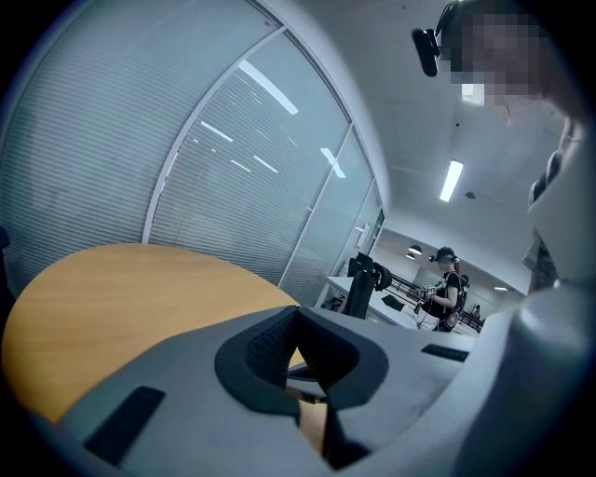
(1) Work out whether the spot at x=307, y=262 or the spot at x=260, y=202 is the more distant one.
Solution: The spot at x=307, y=262 is the more distant one.
(2) Could you estimate how far the spot at x=396, y=218 is from the camera (m)?
Solution: Approximately 3.52 m.
(3) Please compare the spot at x=345, y=248 and the spot at x=309, y=216 and say which is nearer to the camera.
Solution: Going with the spot at x=309, y=216.
(4) Let me know the depth of the spot at x=367, y=265. (Unit: m)
Solution: About 2.14 m.
(5) What is the distance between the spot at x=345, y=248 and the spot at x=260, y=202, measured point to point (m)?
Solution: I get 1.73 m.
(6) how far is it the spot at x=309, y=216 to the spot at x=367, y=265
(Unit: m)
Solution: Somewhere around 1.47 m.
